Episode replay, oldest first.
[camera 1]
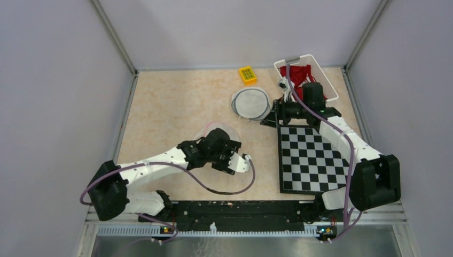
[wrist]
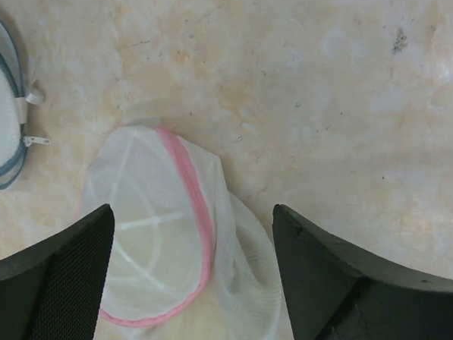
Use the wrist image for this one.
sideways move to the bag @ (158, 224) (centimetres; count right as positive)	-2.3
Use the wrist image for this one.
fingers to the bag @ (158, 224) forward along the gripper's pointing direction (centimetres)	3.4
